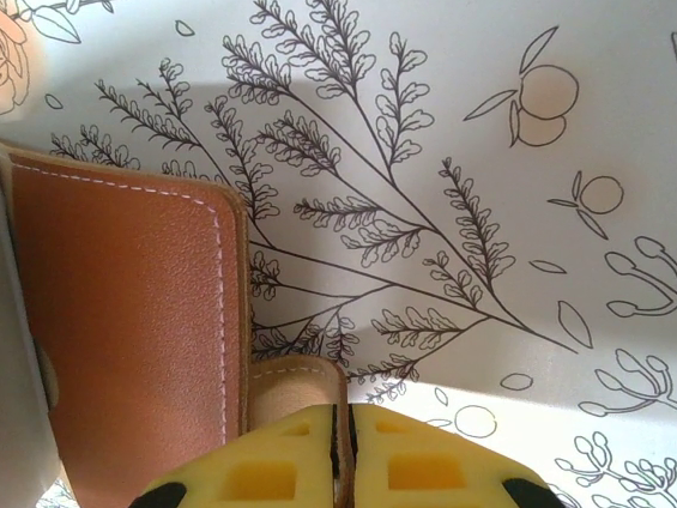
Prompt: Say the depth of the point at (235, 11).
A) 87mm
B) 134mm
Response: A) 87mm

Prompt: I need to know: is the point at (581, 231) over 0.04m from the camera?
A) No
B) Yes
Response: B) Yes

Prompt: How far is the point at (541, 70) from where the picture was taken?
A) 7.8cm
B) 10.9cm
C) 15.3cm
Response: A) 7.8cm

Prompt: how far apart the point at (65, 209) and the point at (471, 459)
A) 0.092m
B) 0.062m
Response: A) 0.092m

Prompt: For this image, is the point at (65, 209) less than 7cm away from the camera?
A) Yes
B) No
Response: B) No

